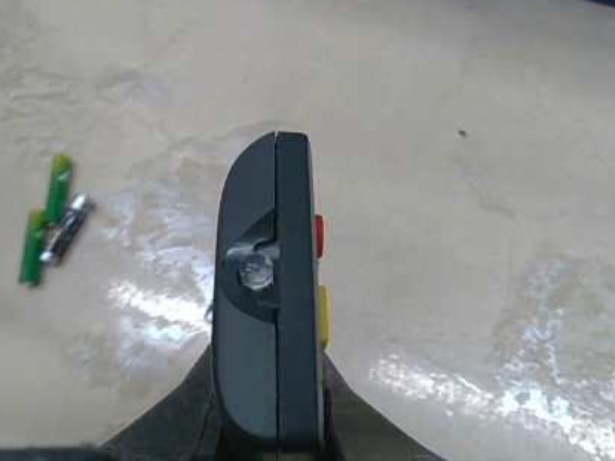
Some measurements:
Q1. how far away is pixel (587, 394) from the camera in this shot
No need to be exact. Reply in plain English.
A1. The range from the camera to pixel (587, 394) is 25 centimetres.

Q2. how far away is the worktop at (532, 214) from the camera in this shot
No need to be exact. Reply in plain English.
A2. The range from the camera to the worktop at (532, 214) is 28 centimetres.

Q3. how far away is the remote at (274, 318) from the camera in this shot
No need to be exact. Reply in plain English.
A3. The range from the camera to the remote at (274, 318) is 7 centimetres.

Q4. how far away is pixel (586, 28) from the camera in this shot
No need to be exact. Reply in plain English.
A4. The range from the camera to pixel (586, 28) is 32 centimetres.

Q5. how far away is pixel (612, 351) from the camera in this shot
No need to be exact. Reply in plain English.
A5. The range from the camera to pixel (612, 351) is 25 centimetres.

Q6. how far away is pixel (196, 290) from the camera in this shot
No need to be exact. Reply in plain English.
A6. The range from the camera to pixel (196, 290) is 30 centimetres.

